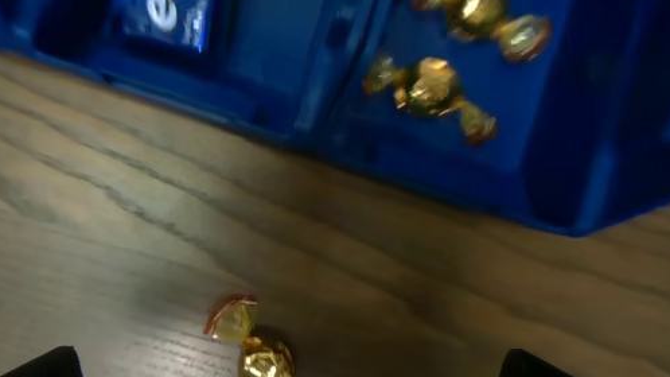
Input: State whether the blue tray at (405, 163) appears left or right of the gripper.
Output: right
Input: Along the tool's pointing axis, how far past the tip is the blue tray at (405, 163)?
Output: 83 mm
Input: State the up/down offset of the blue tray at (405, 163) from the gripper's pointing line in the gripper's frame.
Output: 12 mm up
